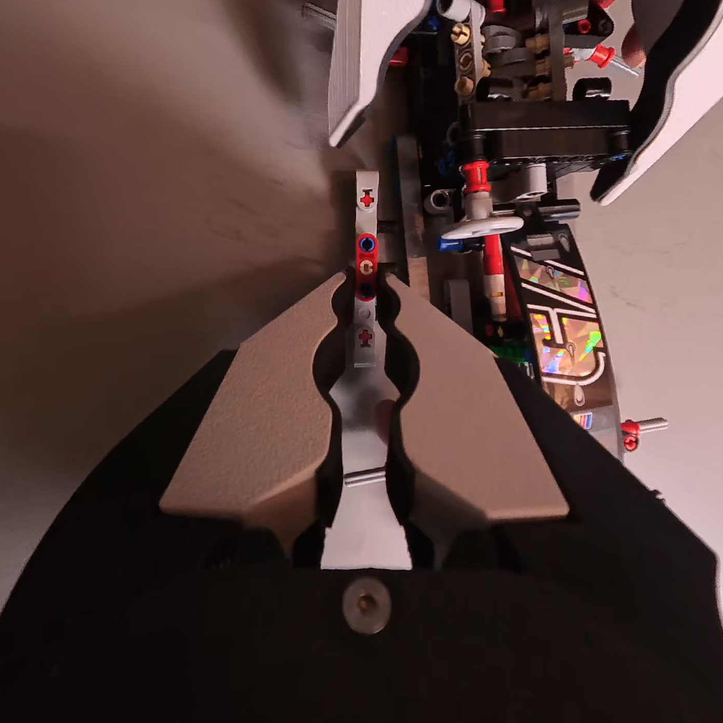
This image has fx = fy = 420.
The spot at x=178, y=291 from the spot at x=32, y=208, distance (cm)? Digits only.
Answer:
5.4
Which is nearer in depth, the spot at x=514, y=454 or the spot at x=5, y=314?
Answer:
spot at x=514, y=454
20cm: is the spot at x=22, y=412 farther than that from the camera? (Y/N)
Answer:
N.
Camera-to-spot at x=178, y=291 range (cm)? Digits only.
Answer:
15.1
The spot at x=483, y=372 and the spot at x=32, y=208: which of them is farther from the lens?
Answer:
spot at x=32, y=208
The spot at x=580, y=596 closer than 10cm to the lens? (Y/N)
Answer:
Y.
